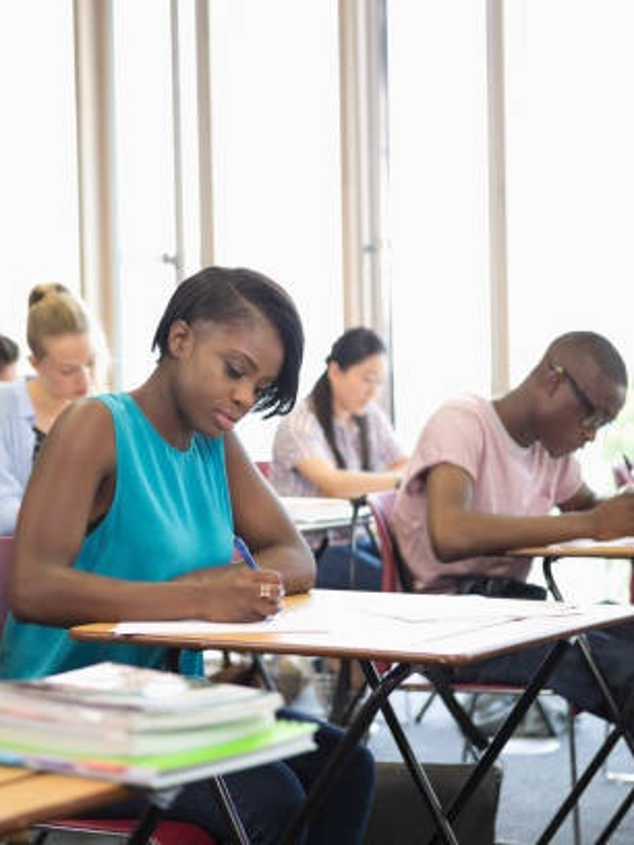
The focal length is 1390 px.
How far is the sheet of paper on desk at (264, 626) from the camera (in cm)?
193.6
